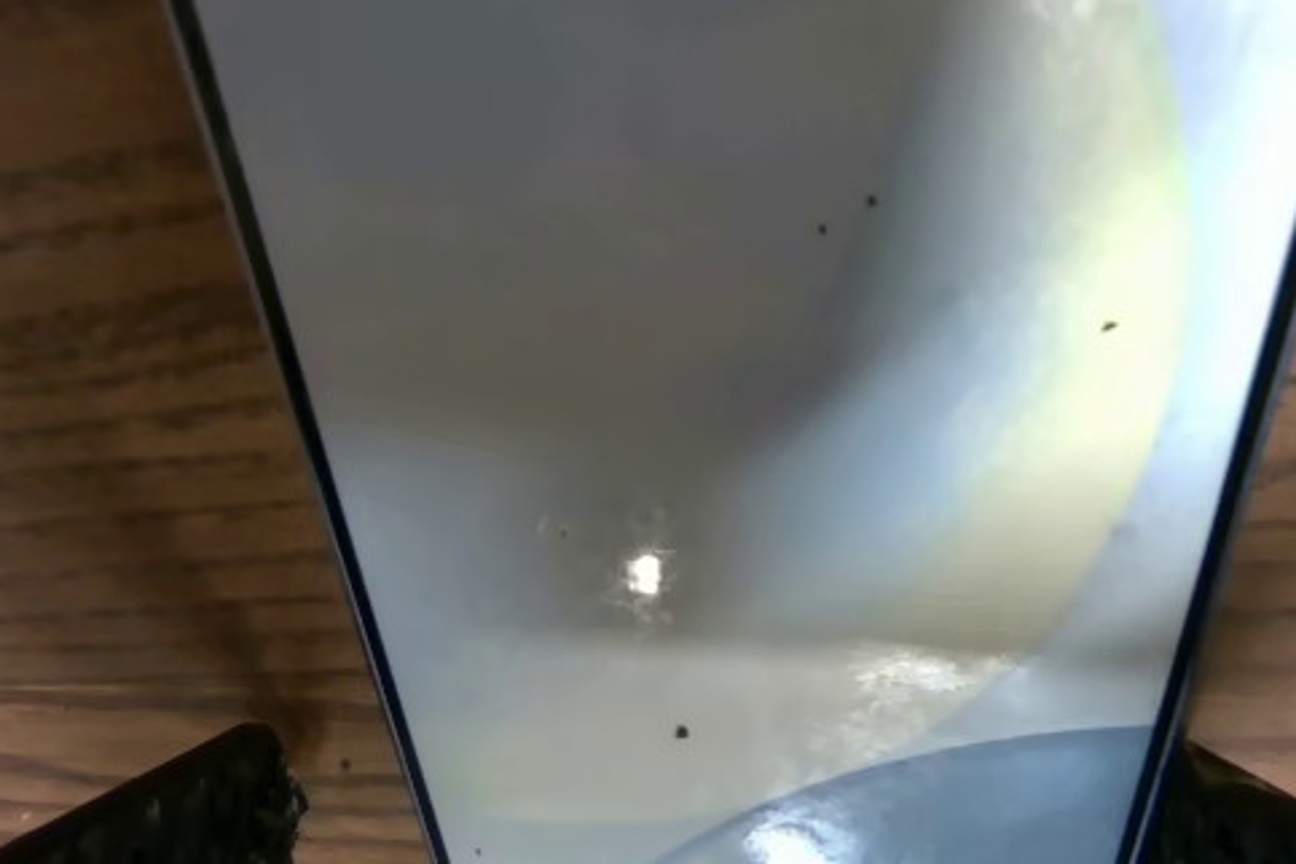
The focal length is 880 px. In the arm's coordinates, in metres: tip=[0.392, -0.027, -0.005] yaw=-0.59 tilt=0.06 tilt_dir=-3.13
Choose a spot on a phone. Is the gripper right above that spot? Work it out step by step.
Phone: at (782, 280)
Spot straight below the gripper: (713, 776)
Error right in the picture: about 0.005 m
Error up in the picture: about 0.057 m
Picture right, in the arm's axes = (cos(yaw), sin(yaw)) = (cos(-0.59), sin(-0.59)) = (0.831, -0.556)
Picture up, in the arm's axes = (-sin(yaw), cos(yaw)) = (0.556, 0.831)
Move = error right * picture right + error up * picture up = 0.005 * (0.831, -0.556) + 0.057 * (0.556, 0.831) = (0.036, 0.045) m
Target = tip + move = (0.392, -0.027) + (0.036, 0.045) = (0.428, 0.018) m
Length of the move = sqrt(0.036^2 + 0.045^2) = 0.058 m
Lined up (within 0.02 m)? 0.058 >= 0.02, so no
